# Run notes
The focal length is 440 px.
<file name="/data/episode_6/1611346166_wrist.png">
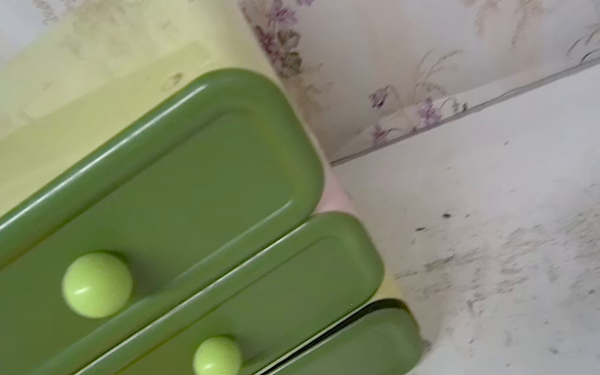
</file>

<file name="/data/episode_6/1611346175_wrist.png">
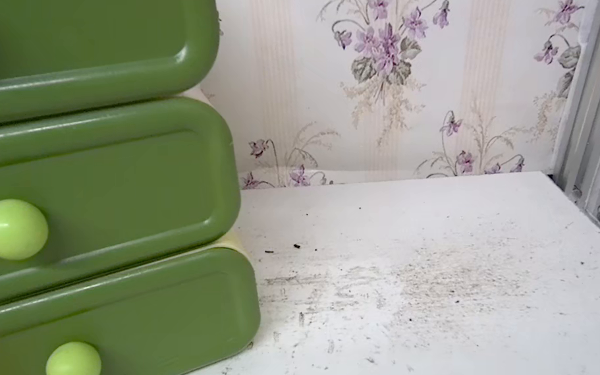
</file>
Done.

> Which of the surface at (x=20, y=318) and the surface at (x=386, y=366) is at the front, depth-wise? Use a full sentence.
Looking at the surface at (x=20, y=318) and the surface at (x=386, y=366), the camera sits closer to the surface at (x=20, y=318).
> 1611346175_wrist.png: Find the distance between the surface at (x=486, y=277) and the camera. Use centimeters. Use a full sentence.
Looking through the camera, the surface at (x=486, y=277) is about 32.4 cm away.
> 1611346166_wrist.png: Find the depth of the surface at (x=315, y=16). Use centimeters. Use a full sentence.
From the lens, the surface at (x=315, y=16) is about 43.1 cm away.
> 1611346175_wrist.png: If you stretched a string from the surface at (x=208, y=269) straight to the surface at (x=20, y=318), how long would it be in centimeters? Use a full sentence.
The direct distance between the surface at (x=208, y=269) and the surface at (x=20, y=318) works out to 9.0 cm.
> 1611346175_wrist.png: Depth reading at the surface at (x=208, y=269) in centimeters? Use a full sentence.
The surface at (x=208, y=269) appears at a camera distance of 24.4 cm.
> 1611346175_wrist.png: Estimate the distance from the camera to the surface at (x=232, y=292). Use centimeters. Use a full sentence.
Relative to the camera, the surface at (x=232, y=292) sits at a depth of 25.4 cm.
